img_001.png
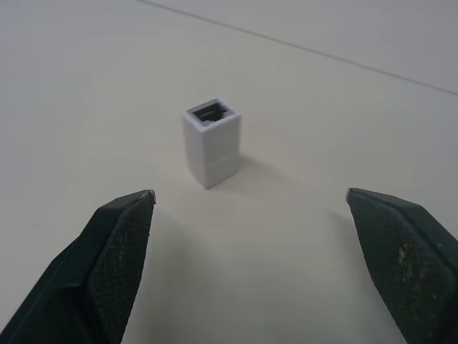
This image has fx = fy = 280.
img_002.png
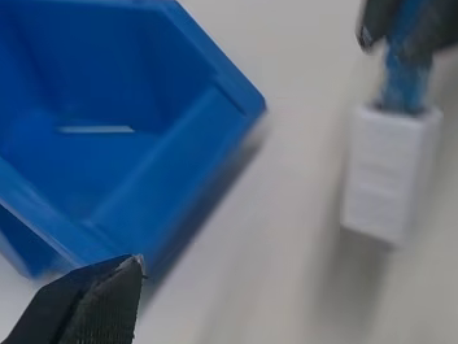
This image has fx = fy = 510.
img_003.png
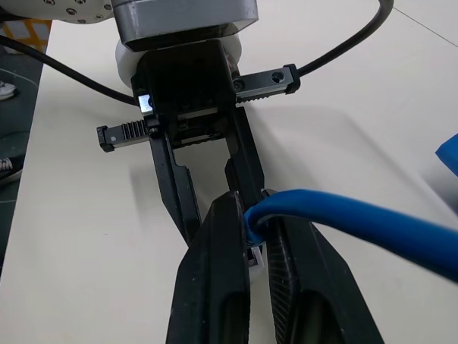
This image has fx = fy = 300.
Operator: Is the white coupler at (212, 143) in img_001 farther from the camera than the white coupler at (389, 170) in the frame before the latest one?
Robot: No
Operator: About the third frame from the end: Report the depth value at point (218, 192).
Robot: ~0.132 meters
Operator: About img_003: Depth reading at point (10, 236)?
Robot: ~0.172 meters
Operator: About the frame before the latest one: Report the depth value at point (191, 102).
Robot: ~0.253 meters
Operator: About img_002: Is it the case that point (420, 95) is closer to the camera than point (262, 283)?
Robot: Yes
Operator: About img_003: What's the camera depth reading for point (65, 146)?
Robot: ~0.214 meters
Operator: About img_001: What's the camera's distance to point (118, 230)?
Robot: ~0.068 meters
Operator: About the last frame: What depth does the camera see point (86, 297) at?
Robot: ~0.150 meters
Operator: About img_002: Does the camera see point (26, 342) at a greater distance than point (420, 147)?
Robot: No
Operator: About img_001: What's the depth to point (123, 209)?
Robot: ~0.074 meters
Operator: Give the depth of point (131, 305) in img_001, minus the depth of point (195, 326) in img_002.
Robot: -0.117 meters
